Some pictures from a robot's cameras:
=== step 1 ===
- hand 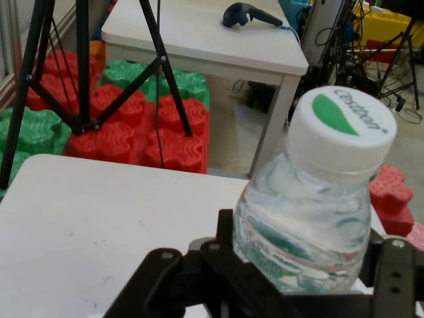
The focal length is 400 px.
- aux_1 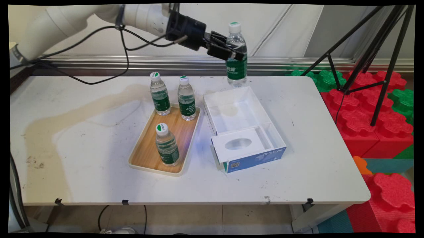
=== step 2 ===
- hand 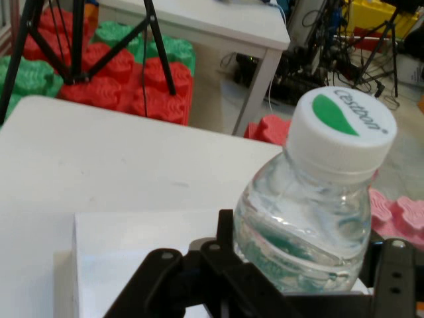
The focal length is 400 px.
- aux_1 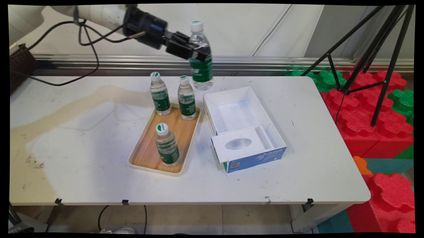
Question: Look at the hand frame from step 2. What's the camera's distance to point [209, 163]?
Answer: 70.9 centimeters.

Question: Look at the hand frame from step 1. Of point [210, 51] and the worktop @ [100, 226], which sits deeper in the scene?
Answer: Point [210, 51].

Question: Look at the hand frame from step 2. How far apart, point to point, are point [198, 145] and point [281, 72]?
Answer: 134.3 centimeters.

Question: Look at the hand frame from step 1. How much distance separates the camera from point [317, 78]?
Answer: 193.3 centimeters.

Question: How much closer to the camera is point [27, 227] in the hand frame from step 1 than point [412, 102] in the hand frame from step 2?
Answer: 197.1 centimeters.

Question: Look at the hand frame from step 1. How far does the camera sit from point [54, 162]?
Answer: 65.3 centimeters.

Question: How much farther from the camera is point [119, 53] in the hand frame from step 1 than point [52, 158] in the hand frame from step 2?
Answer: 49.9 centimeters.

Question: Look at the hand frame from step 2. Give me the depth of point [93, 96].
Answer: 86.8 centimeters.

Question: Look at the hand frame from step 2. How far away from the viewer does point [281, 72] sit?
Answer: 197.0 centimeters.

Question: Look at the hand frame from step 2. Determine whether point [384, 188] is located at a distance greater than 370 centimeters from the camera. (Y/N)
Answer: N.

